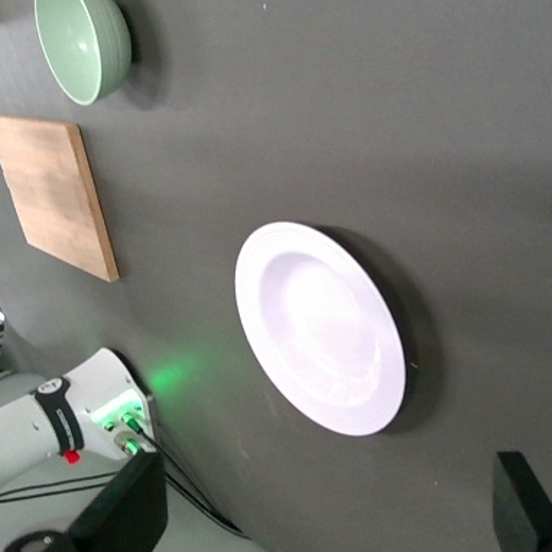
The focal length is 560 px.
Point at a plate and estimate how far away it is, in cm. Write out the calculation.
Position in the image: (317, 321)
Edge pixels: (268, 224), (372, 432)
Apparent span = √((372 - 268)² + (432 - 224)²) = 233 px
Real span ≈ 21.4 cm
Depth = focal length · real span / apparent span = 560 · 21.4 / 233 = 51.4 cm
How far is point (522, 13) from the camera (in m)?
0.331
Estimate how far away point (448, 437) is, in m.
0.503
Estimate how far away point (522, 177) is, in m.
0.368
